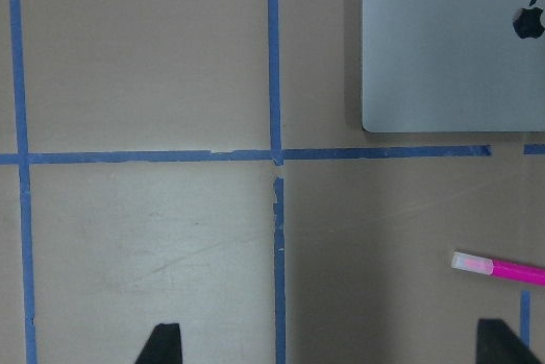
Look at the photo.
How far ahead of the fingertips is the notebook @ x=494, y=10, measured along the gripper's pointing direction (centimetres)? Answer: Around 30.8 cm
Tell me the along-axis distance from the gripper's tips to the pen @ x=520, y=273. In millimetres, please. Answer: Around 294 mm
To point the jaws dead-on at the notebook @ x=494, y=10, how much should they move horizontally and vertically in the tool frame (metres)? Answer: Right by 0.180 m; up by 0.164 m
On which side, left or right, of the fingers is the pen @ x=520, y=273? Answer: Right
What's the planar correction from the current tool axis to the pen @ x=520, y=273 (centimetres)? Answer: Right by 21.0 cm; down by 8.5 cm
